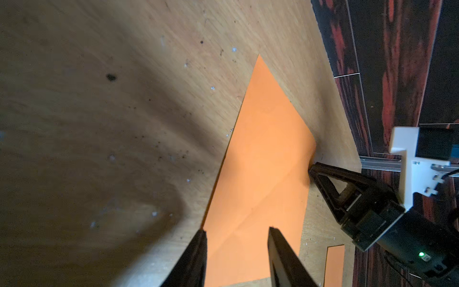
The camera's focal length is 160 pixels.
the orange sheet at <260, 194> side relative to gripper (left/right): Right.
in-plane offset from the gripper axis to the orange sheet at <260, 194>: Right: 2.6 centimeters, down: 3.0 centimeters.
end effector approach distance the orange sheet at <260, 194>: 6.4 centimeters.
